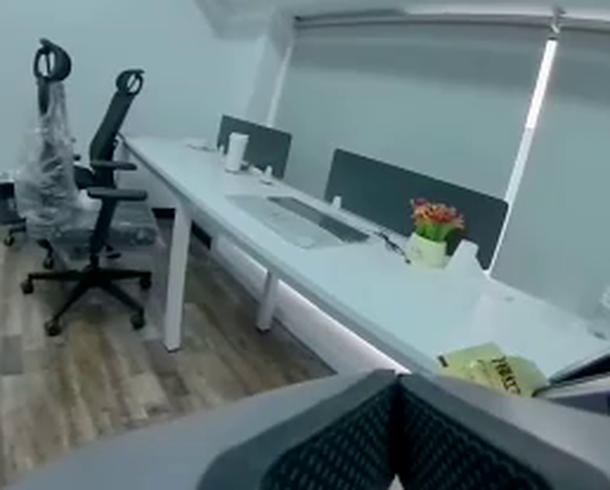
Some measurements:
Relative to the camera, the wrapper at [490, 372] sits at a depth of 25 centimetres.
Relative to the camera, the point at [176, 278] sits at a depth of 152 centimetres.
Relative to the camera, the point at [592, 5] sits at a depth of 85 centimetres.
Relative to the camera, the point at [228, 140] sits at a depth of 223 centimetres.
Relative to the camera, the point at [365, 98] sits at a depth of 180 centimetres.
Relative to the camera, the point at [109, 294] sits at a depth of 190 centimetres.
